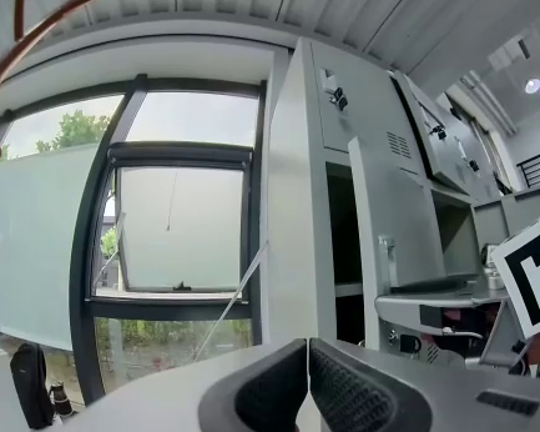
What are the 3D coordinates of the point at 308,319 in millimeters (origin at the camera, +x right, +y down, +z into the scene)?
(54, 154, 251)

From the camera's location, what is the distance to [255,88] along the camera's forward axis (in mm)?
1379

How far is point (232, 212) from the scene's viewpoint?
1121mm

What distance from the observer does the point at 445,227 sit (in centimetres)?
49.6

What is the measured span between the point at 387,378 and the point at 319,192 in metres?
0.267

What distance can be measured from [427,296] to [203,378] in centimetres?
18.9

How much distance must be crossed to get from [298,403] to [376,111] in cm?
55.5

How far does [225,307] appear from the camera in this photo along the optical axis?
0.851 m

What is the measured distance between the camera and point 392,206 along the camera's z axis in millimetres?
241

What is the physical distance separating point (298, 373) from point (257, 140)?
1.207 meters

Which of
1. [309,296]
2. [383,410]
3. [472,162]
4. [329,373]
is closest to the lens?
[383,410]

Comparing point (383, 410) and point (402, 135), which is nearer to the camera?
point (383, 410)

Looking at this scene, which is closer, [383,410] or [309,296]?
[383,410]

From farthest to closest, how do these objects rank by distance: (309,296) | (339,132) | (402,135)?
1. (402,135)
2. (339,132)
3. (309,296)

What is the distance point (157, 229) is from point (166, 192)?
216 mm

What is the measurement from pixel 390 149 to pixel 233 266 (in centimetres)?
95.6

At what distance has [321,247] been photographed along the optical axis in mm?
261

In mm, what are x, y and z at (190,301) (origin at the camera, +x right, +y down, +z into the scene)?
(-403, 401, 854)

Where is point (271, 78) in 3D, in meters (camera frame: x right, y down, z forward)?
(-0.023, -0.884, 1.120)

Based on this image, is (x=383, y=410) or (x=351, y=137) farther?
(x=351, y=137)

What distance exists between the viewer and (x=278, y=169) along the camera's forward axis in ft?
1.811

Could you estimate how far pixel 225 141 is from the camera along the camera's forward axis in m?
1.197

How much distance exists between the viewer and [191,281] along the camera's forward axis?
1046 millimetres
